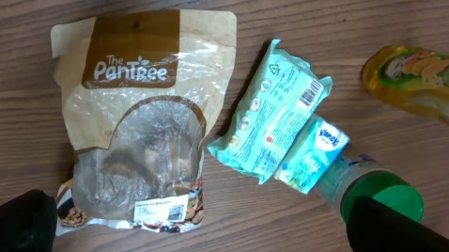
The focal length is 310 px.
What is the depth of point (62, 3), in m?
0.25
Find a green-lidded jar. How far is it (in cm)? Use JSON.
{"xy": [355, 178], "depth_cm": 28.3}
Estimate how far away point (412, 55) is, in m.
0.28
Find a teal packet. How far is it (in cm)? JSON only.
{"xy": [286, 91], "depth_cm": 28.1}
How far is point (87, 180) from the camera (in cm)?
24.2
